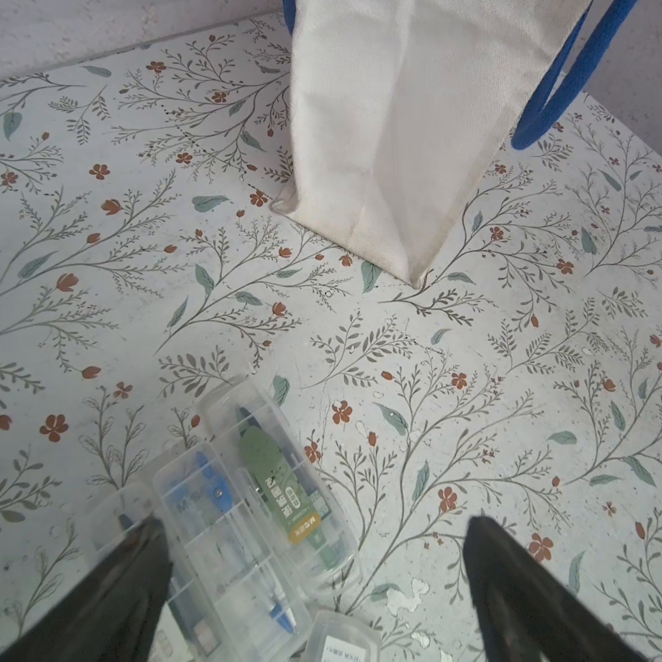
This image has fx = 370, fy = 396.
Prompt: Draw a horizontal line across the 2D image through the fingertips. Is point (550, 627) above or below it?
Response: Point (550, 627) appears below the fingertips in the 2D image.

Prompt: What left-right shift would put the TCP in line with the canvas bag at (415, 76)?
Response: 4.9cm right, more or less.

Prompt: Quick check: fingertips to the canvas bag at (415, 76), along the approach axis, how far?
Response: Estimated 18.8cm.

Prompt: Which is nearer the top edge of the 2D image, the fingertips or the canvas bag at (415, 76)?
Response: The canvas bag at (415, 76) is nearer the top of the 2D image than the fingertips.

